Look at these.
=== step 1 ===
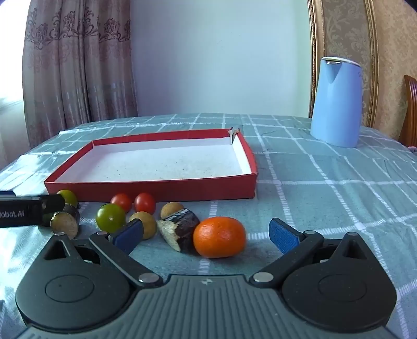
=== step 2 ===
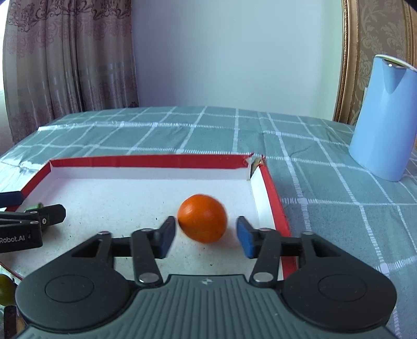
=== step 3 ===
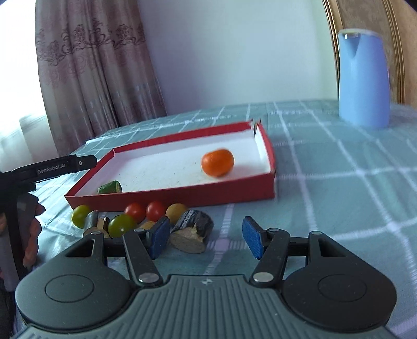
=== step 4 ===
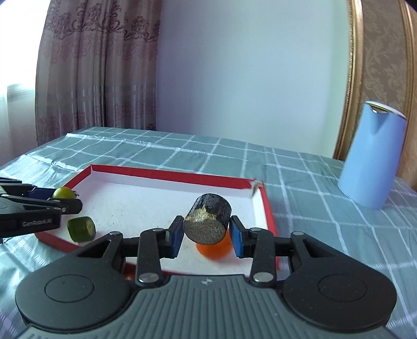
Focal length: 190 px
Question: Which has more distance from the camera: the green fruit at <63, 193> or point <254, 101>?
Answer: point <254, 101>

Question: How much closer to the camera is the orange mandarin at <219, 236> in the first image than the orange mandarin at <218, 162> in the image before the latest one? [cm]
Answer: 11.4

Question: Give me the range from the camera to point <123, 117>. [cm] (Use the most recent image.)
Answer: 116.8

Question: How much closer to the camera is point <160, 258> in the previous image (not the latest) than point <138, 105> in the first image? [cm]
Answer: 122.3

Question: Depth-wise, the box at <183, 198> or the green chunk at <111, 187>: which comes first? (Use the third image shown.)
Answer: box

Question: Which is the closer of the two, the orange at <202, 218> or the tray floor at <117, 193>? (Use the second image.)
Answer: orange

